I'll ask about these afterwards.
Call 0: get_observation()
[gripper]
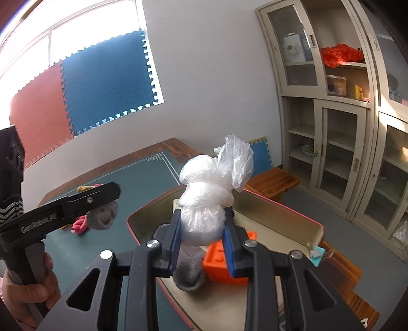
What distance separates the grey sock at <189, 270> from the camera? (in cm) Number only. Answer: 14.4
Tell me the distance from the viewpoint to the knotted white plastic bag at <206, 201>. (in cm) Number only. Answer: 10.2
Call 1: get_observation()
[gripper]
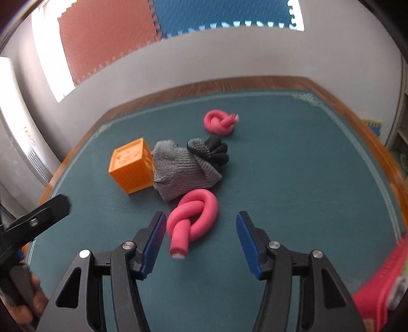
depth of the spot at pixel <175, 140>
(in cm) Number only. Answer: 28.7
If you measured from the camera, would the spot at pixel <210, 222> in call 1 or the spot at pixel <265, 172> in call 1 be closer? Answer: spot at pixel <210, 222> in call 1
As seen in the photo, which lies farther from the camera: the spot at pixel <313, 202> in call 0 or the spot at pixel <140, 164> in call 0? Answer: spot at pixel <313, 202> in call 0
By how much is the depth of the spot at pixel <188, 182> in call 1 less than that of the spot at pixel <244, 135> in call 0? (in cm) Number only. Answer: 94.4
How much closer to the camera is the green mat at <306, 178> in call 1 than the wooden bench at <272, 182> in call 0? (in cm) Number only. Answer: 65.4
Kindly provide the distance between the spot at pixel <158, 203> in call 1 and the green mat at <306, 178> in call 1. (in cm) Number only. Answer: 19.5
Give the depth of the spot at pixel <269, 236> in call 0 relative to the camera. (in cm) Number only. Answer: 20.9
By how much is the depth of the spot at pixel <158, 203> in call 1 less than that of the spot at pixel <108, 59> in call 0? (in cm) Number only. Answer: 40.6
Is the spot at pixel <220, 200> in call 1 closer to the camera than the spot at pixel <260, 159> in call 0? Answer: Yes
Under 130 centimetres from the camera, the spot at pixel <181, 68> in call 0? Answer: Yes
